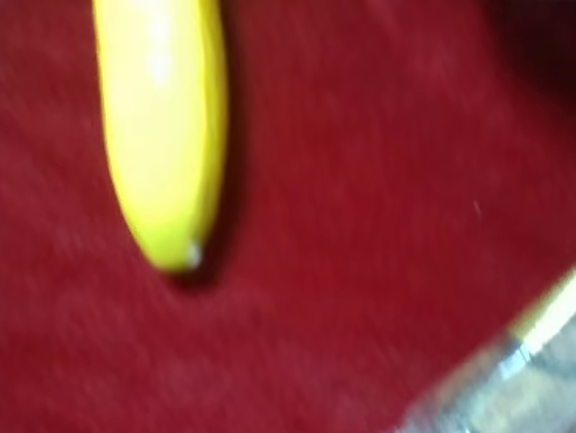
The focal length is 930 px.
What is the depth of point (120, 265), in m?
0.29
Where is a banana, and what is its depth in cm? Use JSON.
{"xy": [154, 3], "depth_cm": 25.0}
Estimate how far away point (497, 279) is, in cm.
28.9
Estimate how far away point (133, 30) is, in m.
0.25
